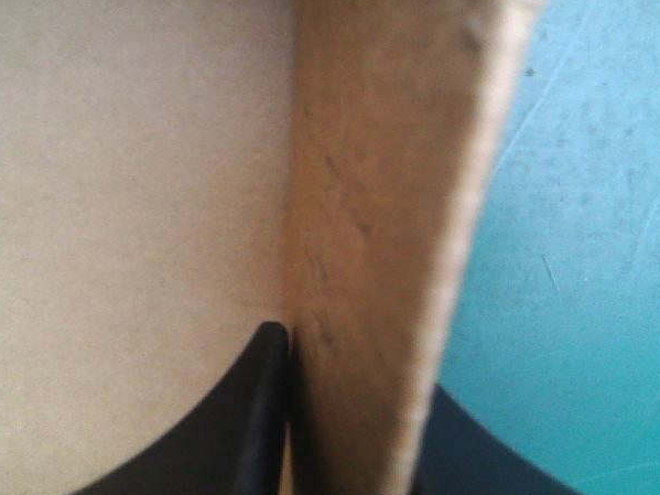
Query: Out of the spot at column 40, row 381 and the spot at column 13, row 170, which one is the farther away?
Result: The spot at column 40, row 381.
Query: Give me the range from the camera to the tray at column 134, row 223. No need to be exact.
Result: Looks like 15 centimetres.
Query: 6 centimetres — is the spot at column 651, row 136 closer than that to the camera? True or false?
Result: false
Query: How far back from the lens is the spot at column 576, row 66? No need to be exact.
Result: About 14 centimetres from the camera.
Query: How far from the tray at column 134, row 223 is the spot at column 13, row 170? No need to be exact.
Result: Around 3 centimetres.
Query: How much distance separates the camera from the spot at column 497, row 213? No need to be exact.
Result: 15 centimetres or so.
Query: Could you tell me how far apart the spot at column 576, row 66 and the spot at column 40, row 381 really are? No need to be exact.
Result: Roughly 18 centimetres.
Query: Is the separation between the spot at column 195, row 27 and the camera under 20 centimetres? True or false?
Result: true
